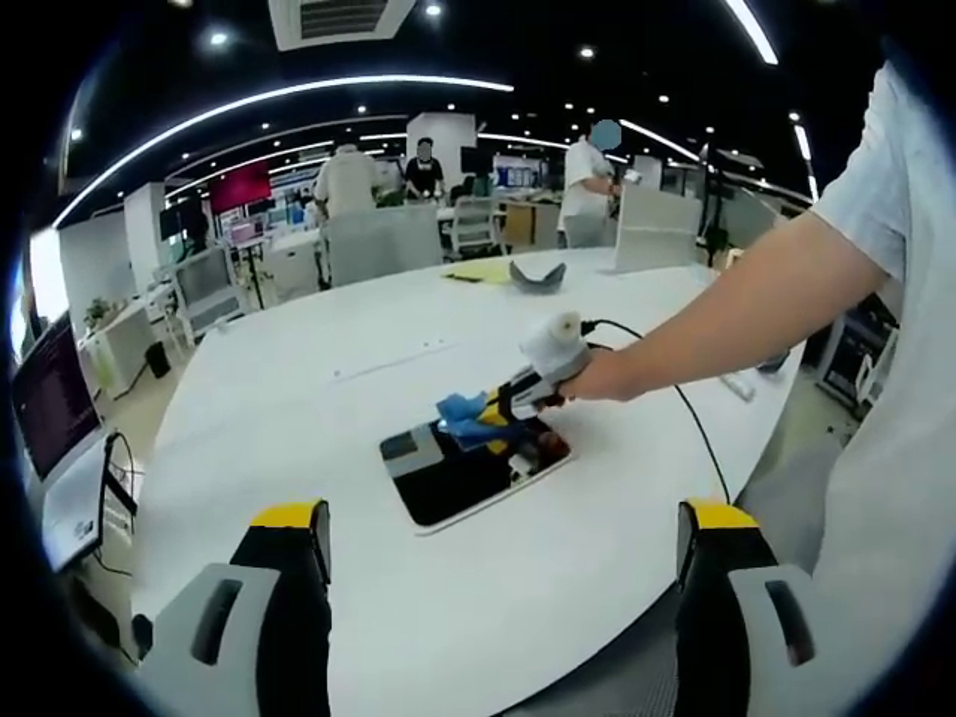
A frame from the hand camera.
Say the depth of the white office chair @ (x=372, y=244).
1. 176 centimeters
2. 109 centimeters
2
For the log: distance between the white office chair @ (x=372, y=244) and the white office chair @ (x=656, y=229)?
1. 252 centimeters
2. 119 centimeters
2
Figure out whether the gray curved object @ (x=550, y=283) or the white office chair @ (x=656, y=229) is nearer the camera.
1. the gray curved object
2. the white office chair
1
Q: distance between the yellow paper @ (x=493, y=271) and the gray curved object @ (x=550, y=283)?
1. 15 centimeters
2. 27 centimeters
2
